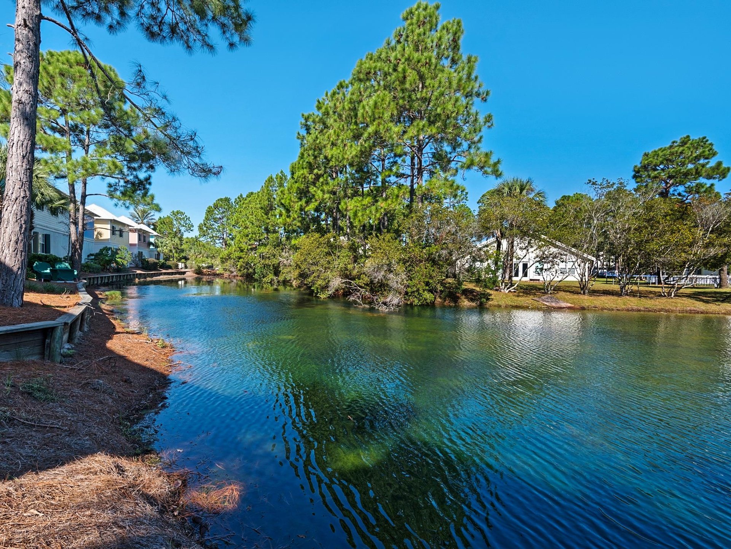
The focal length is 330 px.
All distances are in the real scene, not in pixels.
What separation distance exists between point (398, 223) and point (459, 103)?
371 inches

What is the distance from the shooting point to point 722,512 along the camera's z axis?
433 centimetres

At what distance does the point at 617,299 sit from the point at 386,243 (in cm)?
1813

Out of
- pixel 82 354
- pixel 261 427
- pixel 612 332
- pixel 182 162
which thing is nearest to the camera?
pixel 261 427

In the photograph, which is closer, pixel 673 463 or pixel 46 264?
pixel 673 463

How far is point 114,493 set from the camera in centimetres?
321

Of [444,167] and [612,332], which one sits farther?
[444,167]

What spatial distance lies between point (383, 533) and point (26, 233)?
9849mm

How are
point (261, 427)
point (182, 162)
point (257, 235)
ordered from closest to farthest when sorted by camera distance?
point (261, 427) → point (182, 162) → point (257, 235)

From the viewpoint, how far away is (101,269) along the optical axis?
108 feet

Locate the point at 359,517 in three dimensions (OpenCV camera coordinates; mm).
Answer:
(-66, 2916, 3984)

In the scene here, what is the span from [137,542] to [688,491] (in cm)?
682

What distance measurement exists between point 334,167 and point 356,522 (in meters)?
30.5

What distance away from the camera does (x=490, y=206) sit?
27.3 meters

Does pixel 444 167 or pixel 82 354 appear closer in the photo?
pixel 82 354

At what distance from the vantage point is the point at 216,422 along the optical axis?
6.12m

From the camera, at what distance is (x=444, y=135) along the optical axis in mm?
23250

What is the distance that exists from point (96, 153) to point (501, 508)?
23.3 metres

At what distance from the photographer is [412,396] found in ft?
25.5

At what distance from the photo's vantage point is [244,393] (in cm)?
756

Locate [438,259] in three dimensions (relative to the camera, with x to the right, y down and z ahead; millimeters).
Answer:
(5368, -1074, 24328)

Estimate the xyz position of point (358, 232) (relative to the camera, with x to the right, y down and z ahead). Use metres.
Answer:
(-0.57, -3.40, 27.09)

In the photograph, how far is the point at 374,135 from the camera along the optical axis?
907 inches
